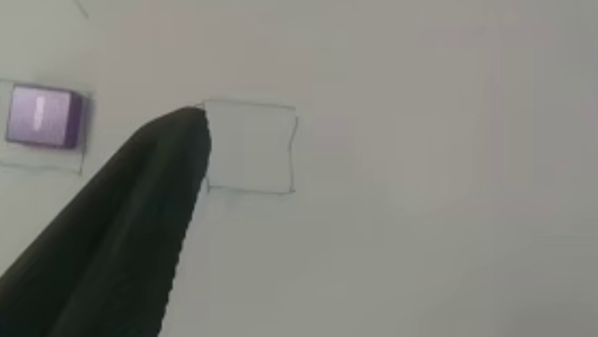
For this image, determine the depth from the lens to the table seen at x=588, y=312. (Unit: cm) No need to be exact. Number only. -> 37
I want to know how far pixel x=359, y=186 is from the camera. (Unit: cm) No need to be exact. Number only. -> 38
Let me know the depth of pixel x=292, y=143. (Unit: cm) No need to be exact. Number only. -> 38
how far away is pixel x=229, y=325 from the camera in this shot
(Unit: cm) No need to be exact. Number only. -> 38
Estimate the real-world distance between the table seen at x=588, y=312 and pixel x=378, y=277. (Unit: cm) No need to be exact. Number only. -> 12
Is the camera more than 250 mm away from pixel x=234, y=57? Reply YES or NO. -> YES
